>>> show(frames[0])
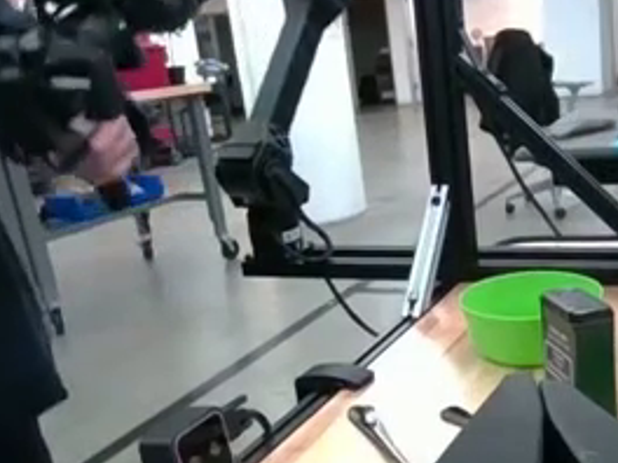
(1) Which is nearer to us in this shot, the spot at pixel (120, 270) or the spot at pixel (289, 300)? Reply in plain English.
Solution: The nearer one is the spot at pixel (289, 300).
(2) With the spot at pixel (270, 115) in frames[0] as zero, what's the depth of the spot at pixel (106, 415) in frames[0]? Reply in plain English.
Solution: The spot at pixel (106, 415) in frames[0] sits 1.78m further back.
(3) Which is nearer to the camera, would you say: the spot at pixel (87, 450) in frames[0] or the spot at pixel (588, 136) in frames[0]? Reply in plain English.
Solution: The nearer one is the spot at pixel (588, 136) in frames[0].
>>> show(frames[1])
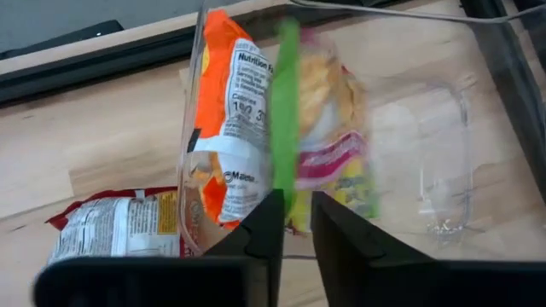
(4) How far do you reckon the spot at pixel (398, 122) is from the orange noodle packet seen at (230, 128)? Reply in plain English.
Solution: Around 0.20m, point to point.
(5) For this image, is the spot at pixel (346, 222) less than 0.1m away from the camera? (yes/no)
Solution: Yes.
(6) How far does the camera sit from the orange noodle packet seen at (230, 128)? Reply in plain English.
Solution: It's about 0.13m away.
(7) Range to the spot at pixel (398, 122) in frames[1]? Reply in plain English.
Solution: Its depth is about 0.27m.
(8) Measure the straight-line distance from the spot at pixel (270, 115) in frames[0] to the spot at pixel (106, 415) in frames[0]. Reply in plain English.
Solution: Straight line: 2.03m.
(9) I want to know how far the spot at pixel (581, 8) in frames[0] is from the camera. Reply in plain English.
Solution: Around 3.80m.
